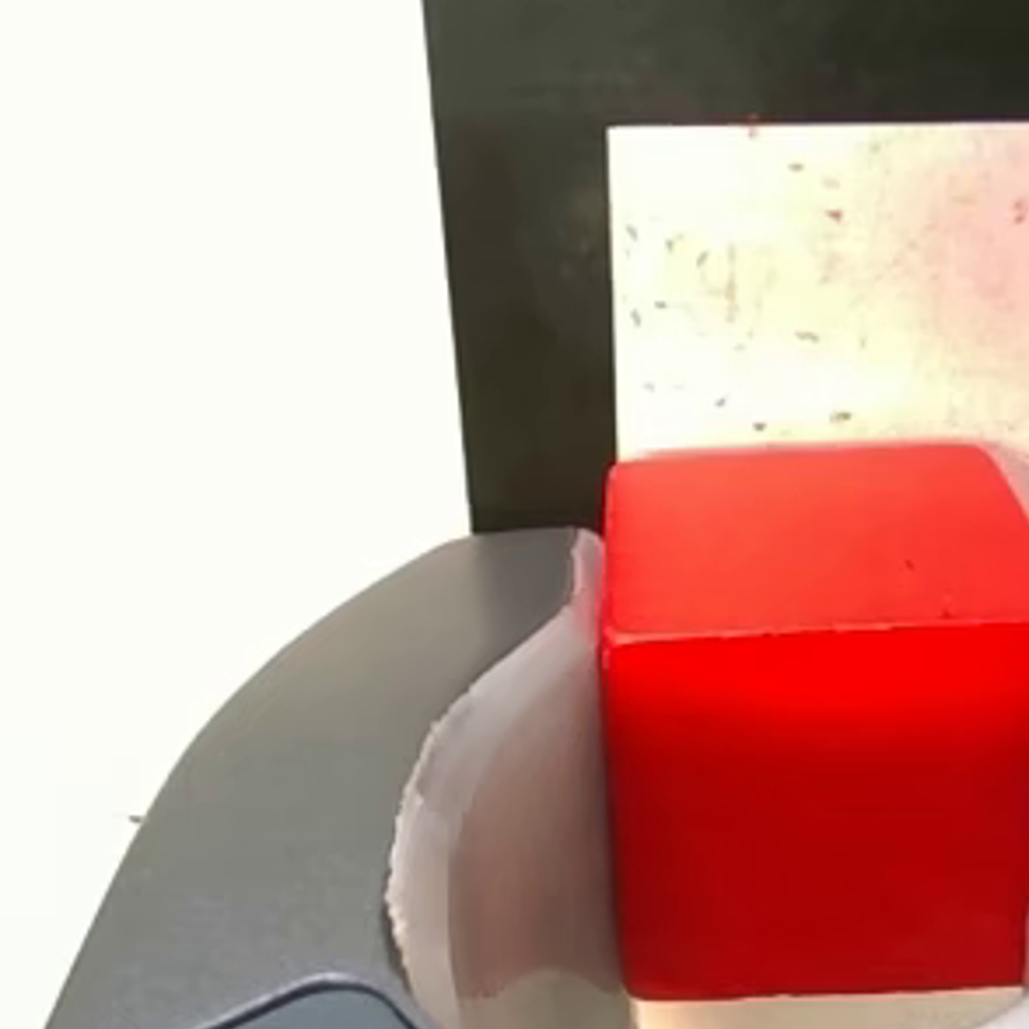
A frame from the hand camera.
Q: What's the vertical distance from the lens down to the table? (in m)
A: 0.146
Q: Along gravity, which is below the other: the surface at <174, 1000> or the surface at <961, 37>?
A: surface at <961, 37>
